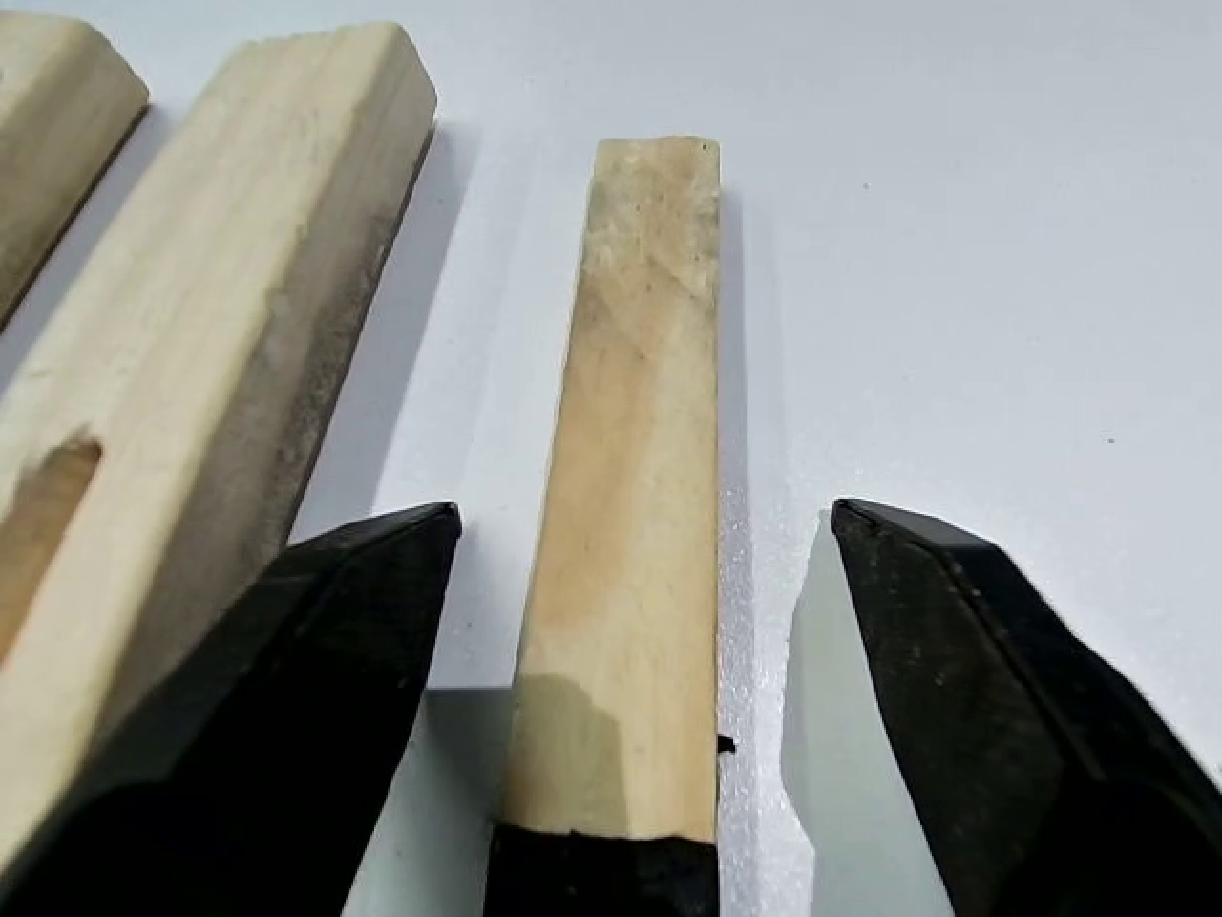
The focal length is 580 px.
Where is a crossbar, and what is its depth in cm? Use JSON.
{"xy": [634, 480], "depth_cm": 9.0}
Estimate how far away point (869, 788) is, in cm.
8.1
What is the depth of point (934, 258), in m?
0.12
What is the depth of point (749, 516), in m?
0.10
